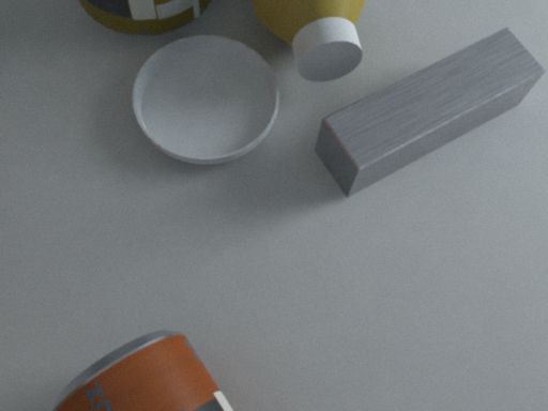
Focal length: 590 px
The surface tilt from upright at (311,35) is 55 deg.
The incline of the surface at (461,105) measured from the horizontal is 1 deg.
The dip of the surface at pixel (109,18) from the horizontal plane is 90 deg.
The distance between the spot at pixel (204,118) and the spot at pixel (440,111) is 10.9 cm.
